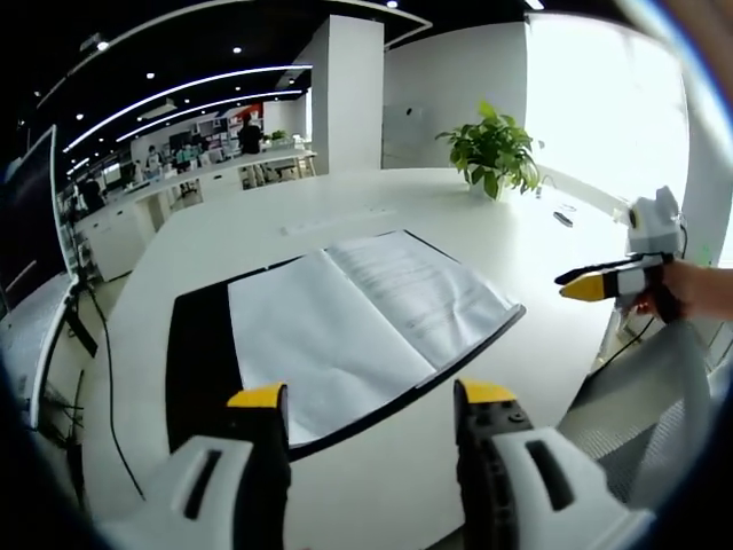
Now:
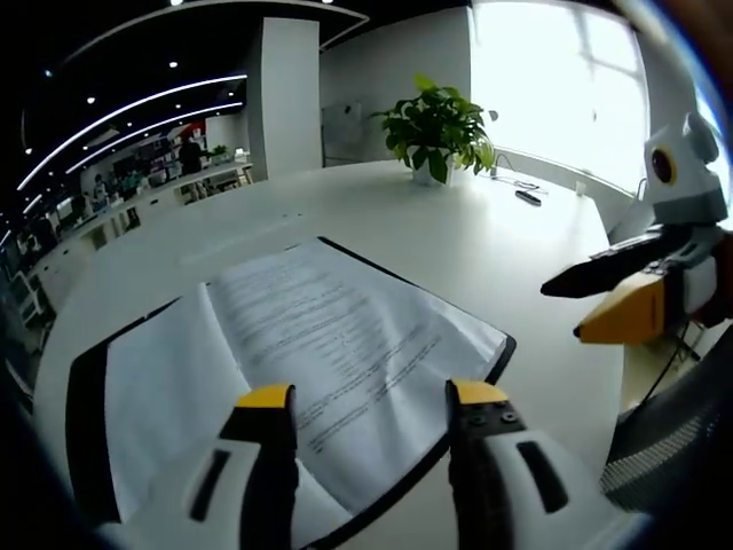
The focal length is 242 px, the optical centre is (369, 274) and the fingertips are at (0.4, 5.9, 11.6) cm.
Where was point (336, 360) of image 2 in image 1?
[426, 299]
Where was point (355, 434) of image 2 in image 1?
[438, 333]
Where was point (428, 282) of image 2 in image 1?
[477, 267]
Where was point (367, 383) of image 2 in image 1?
[444, 311]
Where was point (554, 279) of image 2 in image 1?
[563, 275]
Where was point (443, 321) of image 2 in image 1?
[485, 288]
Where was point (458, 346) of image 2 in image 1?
[492, 301]
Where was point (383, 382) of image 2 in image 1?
[452, 313]
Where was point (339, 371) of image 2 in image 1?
[428, 304]
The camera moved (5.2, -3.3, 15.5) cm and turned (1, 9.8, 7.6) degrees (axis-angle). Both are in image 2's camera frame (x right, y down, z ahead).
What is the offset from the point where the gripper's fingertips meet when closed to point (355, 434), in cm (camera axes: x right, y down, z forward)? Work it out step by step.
In image 1: (438, 333)
Lens distortion: too large to triangulate
Depth by eye ~ 12.5 cm
Right of the camera ~ -0.8 cm
Down from the camera ~ 9.9 cm
From the fingertips = (right, down, depth) - fingertips = (-0.8, 9.9, 12.5) - (0.4, 5.9, 11.6) = (-1.2, 4.0, 0.9) cm
Between the fingers? no
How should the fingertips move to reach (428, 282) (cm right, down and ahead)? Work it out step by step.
In image 1: (477, 267)
Lens distortion: too large to triangulate
Depth by eye ~ 28.1 cm
Right of the camera ~ 7.1 cm
Down from the camera ~ 0.9 cm
From the fingertips = (right, down, depth) - fingertips = (7.1, 0.9, 28.1) - (0.4, 5.9, 11.6) = (6.7, -5.0, 16.5) cm
Between the fingers? no
